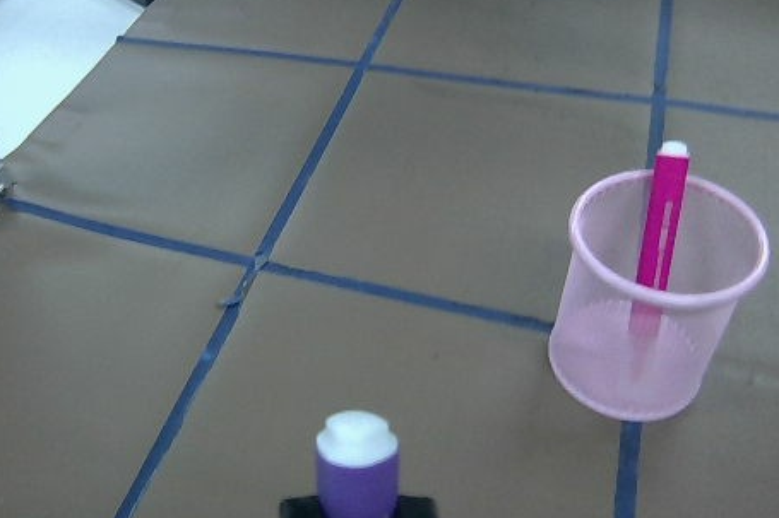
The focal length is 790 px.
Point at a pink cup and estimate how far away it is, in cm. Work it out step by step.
Location: (639, 380)
Endpoints: (573, 252), (722, 334)
Size in pixels = √((722 − 573)² + (334 − 252)²) = 170 px
Physical size ≈ 8.4 cm
Depth = focal length × physical size ÷ size in pixels = 790 × 8.4 ÷ 170 = 39.0 cm
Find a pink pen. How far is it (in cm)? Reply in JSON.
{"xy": [673, 158], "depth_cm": 40.1}
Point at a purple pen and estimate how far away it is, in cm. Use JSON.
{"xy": [356, 445], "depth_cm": 15.0}
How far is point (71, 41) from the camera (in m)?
1.00
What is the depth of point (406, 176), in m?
0.61
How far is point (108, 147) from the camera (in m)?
0.66
